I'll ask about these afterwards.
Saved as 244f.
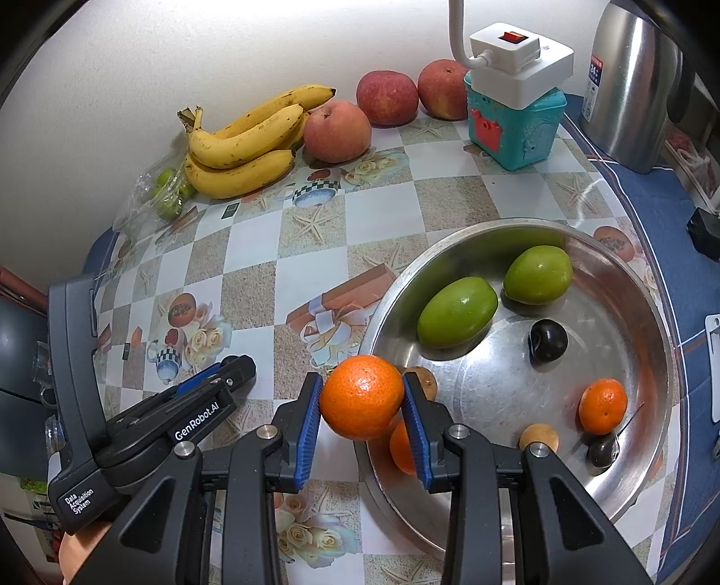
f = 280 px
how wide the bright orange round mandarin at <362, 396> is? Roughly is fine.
31 mm

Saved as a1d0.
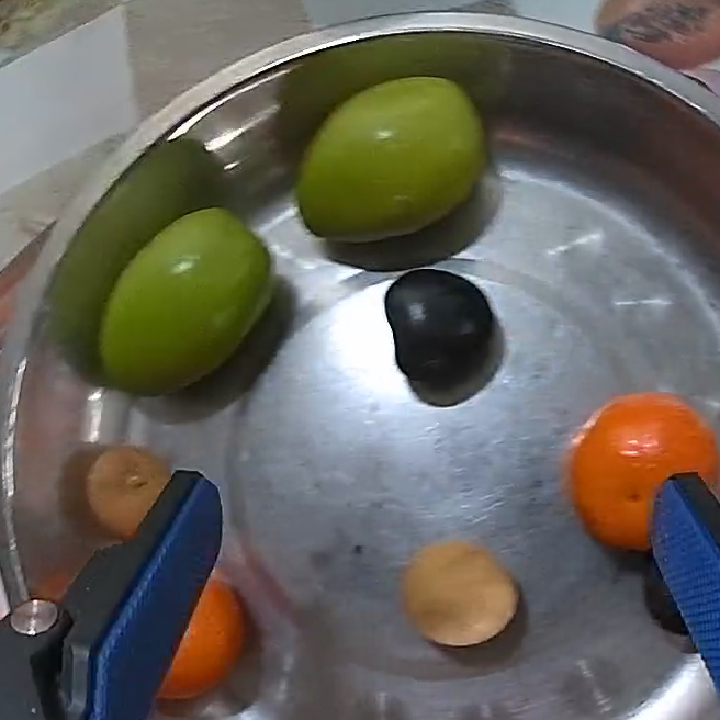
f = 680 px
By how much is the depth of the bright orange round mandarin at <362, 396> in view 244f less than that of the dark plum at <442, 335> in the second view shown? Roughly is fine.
64 mm

